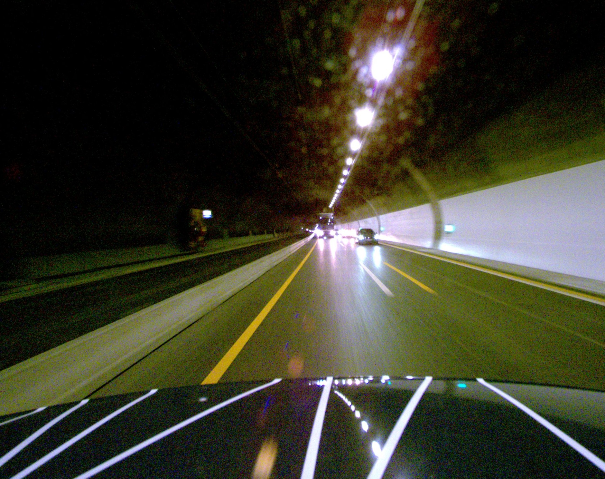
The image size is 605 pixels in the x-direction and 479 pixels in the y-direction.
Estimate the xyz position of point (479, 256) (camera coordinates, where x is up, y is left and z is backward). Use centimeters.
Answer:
(-78, -799, -1249)

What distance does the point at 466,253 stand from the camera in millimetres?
13738

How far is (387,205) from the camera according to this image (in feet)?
98.3

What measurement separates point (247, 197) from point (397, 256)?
2009 cm

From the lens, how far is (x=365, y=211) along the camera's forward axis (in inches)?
1770

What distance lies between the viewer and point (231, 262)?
16048 mm

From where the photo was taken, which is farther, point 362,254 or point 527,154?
point 362,254

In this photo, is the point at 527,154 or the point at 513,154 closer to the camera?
the point at 527,154

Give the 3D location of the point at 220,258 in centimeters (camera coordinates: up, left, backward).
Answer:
(-112, 495, -1886)

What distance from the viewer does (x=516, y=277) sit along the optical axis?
813cm

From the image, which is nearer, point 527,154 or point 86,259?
point 527,154

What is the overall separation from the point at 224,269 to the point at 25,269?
20.1ft

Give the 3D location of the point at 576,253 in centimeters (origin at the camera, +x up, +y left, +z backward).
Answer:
(-41, -763, -744)

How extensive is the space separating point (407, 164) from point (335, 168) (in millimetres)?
13151

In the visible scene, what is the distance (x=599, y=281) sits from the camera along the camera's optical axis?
261 inches

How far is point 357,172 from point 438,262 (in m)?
17.4

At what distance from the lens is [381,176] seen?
23.7 m

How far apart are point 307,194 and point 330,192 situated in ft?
17.6

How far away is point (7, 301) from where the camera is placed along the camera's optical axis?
27.4ft

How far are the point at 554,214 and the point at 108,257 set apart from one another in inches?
675

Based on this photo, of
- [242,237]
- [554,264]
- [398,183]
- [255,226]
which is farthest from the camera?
[255,226]

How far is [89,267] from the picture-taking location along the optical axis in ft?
41.5

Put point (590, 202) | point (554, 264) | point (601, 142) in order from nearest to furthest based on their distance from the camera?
point (601, 142) → point (590, 202) → point (554, 264)
